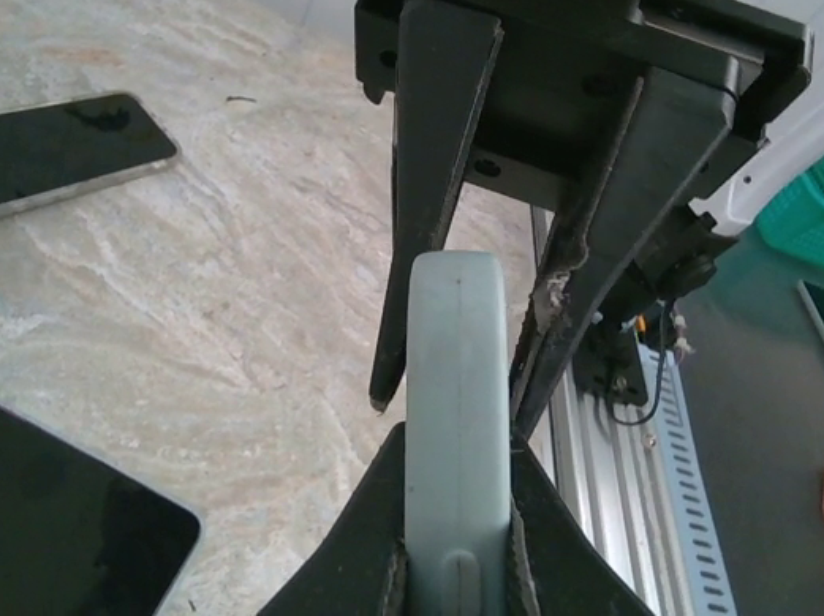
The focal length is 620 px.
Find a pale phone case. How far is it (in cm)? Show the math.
Pixel: (457, 332)
Opposite edges: (405, 432), (510, 432)
Size in the image = 510 - 405 = 105 px
True size ≈ 1.1 cm
Distance from the camera = focal length · true size / size in the image = 620 · 1.1 / 105 = 6.5 cm
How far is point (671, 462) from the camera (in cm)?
50.1
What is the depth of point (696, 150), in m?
0.121
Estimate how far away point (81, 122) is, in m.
0.424
